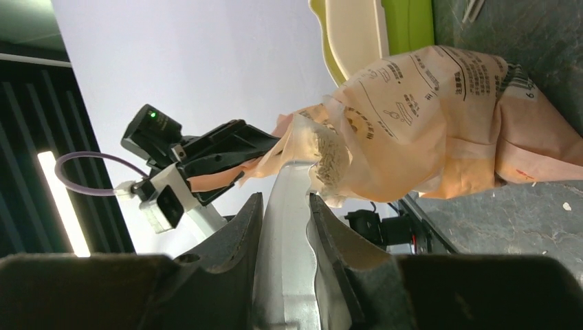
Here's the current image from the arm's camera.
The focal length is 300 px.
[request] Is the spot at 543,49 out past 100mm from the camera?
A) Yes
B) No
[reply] A) Yes
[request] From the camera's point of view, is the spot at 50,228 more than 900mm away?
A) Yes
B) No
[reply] A) Yes
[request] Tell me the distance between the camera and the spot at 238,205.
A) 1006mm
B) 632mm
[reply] A) 1006mm
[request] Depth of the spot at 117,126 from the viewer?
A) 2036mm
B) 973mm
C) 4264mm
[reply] B) 973mm
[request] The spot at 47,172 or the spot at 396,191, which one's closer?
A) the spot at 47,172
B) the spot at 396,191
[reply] B) the spot at 396,191
